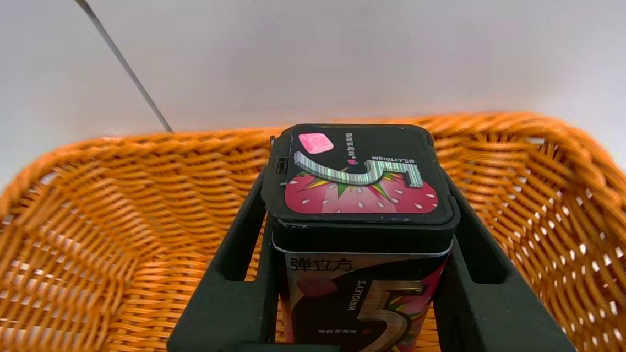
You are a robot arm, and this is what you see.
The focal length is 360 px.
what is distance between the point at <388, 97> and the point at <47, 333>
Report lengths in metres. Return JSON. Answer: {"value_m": 0.220}
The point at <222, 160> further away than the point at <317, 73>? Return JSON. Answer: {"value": true}
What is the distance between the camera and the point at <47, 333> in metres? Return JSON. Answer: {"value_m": 0.191}
